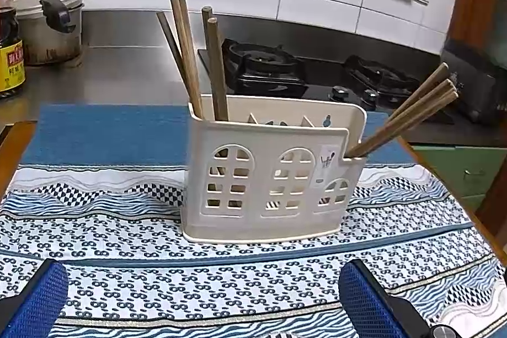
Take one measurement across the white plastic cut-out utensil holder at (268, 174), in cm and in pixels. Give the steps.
Physical span ≈ 15.4 cm
Opposite edges: (270, 241), (278, 98)
Span in pixels = √((278 − 270)² + (241 − 98)²) = 143 px
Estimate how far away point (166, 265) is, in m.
0.328
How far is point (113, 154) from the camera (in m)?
0.478
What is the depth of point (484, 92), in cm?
81.3
